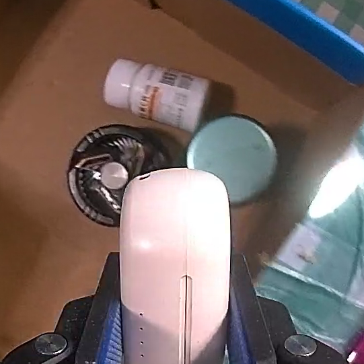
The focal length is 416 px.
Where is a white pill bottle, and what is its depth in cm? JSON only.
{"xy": [155, 94], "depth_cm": 22.6}
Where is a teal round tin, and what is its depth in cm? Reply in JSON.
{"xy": [232, 162], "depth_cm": 18.8}
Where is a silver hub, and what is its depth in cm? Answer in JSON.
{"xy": [106, 174], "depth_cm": 23.1}
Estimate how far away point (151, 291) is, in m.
0.097
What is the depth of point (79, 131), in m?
0.263
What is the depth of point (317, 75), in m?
0.183
